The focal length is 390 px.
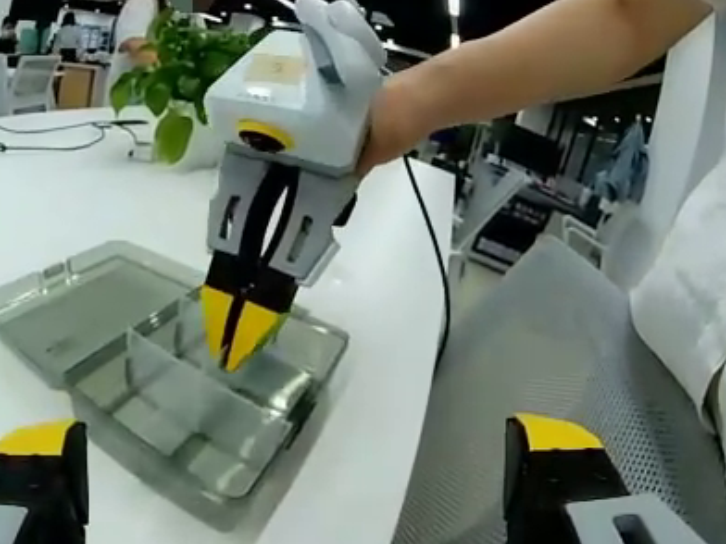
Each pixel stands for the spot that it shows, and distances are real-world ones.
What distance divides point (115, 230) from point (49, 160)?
32.5cm

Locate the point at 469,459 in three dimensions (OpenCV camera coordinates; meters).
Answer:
(0.080, 0.133, 0.249)

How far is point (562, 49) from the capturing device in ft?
0.721

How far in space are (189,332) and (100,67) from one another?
16.887 feet

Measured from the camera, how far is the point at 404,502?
237mm

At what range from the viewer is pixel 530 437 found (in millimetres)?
94

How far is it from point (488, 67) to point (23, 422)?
375 millimetres

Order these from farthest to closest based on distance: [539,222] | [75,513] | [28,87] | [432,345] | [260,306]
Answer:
1. [539,222]
2. [28,87]
3. [432,345]
4. [260,306]
5. [75,513]

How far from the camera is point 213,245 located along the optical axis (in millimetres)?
213

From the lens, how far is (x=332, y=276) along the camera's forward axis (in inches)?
18.25

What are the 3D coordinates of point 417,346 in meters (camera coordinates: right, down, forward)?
(0.056, 0.075, 0.386)

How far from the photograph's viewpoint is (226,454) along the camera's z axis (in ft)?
0.677

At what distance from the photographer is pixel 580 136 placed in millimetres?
4394

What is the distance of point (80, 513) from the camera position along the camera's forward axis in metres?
0.062

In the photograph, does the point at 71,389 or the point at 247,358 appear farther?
the point at 247,358

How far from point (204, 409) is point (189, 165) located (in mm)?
581

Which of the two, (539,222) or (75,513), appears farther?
(539,222)

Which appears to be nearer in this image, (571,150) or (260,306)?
(260,306)

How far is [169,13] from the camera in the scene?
0.566m

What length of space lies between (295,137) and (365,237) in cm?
45.8

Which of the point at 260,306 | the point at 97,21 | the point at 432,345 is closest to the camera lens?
the point at 260,306

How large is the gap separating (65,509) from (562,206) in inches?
121.17

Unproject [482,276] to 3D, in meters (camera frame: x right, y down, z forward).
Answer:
(0.872, 0.039, 2.748)
